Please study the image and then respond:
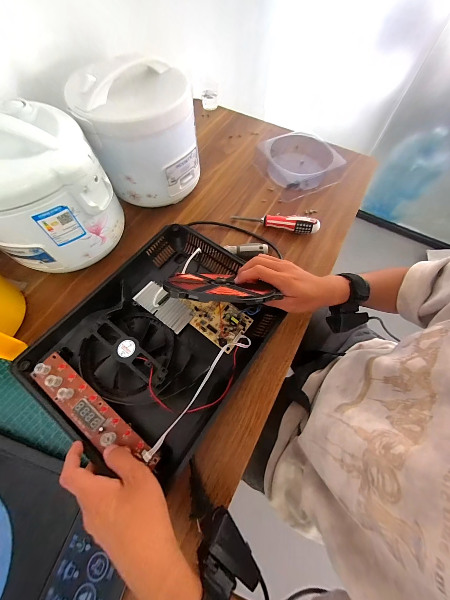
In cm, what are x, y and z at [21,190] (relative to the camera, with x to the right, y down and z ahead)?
(-25.4, -14.0, 29.1)

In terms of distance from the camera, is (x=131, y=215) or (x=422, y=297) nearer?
(x=422, y=297)

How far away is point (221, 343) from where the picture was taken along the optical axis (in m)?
0.39

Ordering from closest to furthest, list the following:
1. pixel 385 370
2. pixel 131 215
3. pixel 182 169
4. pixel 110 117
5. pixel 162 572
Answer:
pixel 162 572, pixel 385 370, pixel 110 117, pixel 182 169, pixel 131 215

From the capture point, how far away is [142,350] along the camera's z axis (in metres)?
0.36

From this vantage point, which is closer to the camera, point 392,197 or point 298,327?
point 298,327

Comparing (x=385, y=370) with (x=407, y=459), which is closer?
(x=407, y=459)

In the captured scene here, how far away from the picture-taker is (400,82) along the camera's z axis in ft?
5.33

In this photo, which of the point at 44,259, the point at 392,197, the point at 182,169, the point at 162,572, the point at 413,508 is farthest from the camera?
the point at 392,197

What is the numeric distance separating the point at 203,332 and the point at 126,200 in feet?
1.09

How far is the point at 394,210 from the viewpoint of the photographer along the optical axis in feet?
4.34

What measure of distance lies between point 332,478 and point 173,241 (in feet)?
1.39

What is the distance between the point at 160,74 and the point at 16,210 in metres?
0.34

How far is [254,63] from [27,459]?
1.28m

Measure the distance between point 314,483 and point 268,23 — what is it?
1078mm

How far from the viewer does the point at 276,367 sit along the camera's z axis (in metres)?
0.40

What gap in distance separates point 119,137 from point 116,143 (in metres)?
0.01

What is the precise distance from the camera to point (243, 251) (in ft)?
1.50

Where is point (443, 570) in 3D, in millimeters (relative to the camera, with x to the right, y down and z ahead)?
(141, 171, 166)

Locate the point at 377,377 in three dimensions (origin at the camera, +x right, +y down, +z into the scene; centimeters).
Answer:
(19.7, 9.6, 31.3)

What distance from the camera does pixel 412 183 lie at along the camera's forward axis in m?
1.16

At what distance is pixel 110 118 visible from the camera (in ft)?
1.13

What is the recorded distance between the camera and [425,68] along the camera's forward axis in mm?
795
